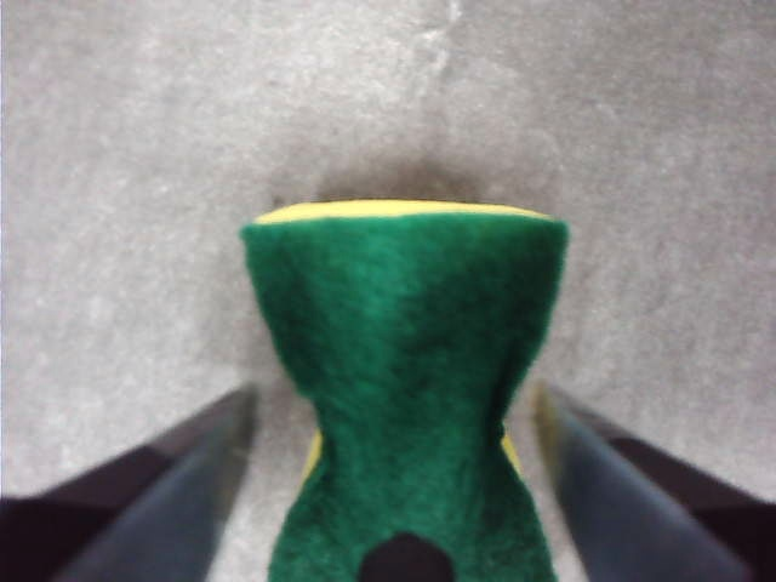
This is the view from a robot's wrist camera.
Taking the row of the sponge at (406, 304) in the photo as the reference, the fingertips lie below it.
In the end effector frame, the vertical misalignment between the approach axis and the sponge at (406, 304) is 3.2 centimetres up.
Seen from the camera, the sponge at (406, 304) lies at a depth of 10.4 centimetres.
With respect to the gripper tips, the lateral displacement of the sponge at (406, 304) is 0.2 centimetres right.
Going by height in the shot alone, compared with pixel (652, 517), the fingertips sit higher.
